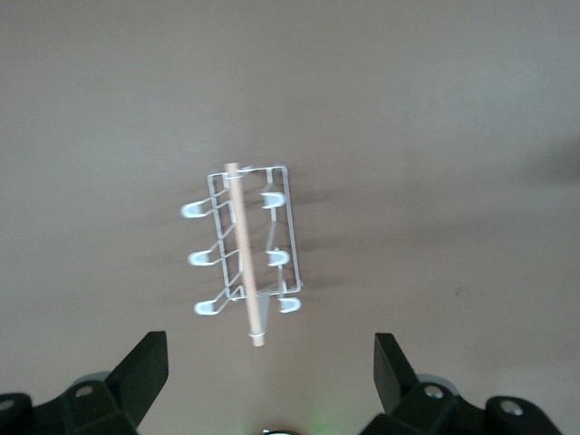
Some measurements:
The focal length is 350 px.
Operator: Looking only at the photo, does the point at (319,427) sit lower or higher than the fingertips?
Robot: Lower.
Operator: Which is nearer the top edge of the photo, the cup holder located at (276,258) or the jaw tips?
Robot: The cup holder located at (276,258).
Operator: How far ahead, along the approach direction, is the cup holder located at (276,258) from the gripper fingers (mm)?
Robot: ~311 mm.
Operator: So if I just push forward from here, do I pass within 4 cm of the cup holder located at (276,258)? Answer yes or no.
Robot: Yes.
